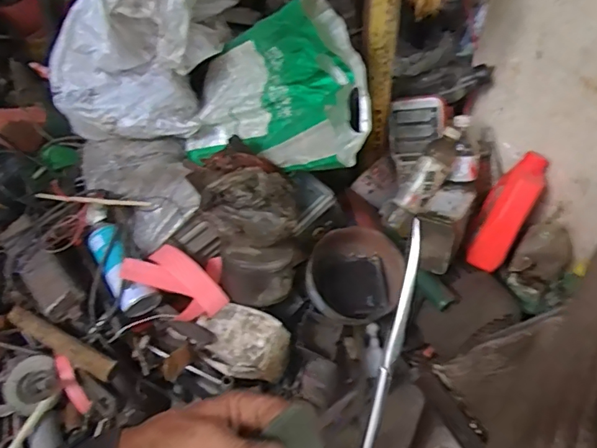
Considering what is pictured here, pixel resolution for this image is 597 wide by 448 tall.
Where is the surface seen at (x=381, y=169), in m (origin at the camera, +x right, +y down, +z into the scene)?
(0.187, -0.122, 1.104)

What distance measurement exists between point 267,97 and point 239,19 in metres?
0.58

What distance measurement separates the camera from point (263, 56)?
0.92 metres

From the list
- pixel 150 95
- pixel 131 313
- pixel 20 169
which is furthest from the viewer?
pixel 20 169

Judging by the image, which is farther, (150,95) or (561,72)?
(150,95)

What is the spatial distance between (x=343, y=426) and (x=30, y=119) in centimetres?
113.4

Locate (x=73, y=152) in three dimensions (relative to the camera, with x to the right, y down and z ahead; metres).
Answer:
(-0.547, -0.173, 1.197)

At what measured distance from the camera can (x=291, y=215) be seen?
2.735 ft

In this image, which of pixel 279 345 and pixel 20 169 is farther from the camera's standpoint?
pixel 20 169

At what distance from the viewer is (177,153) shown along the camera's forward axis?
3.464 feet

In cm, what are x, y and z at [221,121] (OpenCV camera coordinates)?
(-16.0, -21.4, 103.0)

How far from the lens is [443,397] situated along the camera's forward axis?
1.618 ft

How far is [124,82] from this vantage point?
1026 mm

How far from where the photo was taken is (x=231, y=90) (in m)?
1.01

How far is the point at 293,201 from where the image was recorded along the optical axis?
2.888ft

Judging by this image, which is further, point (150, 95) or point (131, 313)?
point (150, 95)

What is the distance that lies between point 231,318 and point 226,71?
1.726ft

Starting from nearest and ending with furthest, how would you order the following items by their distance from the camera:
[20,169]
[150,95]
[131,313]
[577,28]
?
[577,28]
[131,313]
[150,95]
[20,169]

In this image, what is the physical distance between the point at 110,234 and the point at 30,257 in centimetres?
15.6

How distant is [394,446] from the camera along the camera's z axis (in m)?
0.86

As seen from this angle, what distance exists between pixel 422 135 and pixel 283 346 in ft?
1.66

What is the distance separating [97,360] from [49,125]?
0.72 m

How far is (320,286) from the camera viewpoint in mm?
1001
